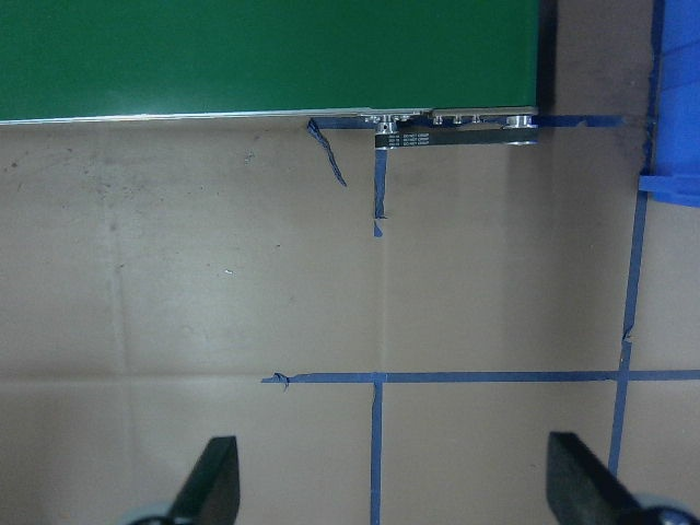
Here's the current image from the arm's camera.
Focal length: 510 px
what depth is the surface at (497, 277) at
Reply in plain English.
0.475 m or so.
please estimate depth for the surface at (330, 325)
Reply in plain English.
About 0.484 m.
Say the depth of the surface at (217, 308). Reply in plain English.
0.481 m or so.
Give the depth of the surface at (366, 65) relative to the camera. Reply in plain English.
0.373 m from the camera.
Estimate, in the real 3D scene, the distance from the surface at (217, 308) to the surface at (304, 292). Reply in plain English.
approx 0.084 m
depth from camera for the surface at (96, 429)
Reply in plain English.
I'd estimate 0.504 m.
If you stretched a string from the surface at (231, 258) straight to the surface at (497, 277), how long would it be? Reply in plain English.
Roughly 0.248 m.
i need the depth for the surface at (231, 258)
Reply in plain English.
About 0.472 m from the camera.
